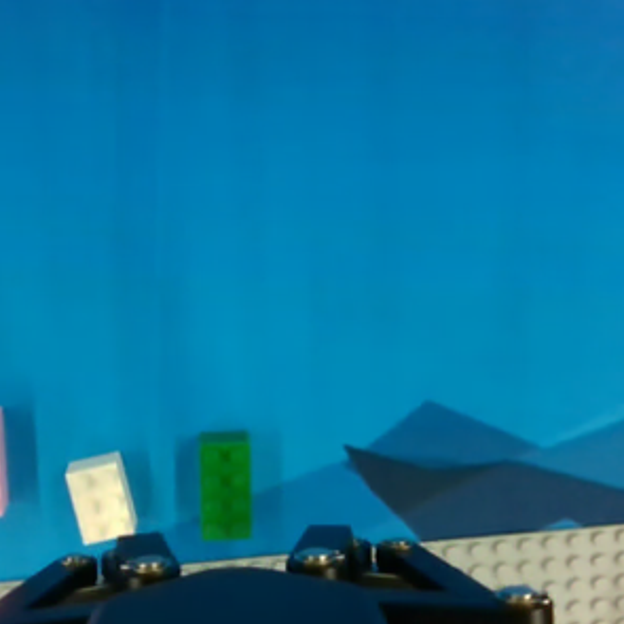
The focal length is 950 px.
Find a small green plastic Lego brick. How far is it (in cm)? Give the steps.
Pixel: (223, 447)
Endpoints: (225, 432), (225, 538)
Apparent span = 538 - 432 = 106 px
Physical span ≈ 3.3 cm
Depth = focal length * physical span / apparent span = 950 * 3.3 / 106 = 29.6 cm
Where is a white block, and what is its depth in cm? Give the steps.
Pixel: (96, 476)
Endpoints: (75, 505), (130, 491)
Apparent span = sqrt((130 - 75)^2 + (505 - 491)^2) = 57 px
Physical span ≈ 1.7 cm
Depth = focal length * physical span / apparent span = 950 * 1.7 / 57 = 28.3 cm
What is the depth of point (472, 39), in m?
0.280
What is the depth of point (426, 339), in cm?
29.8
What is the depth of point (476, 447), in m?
0.306
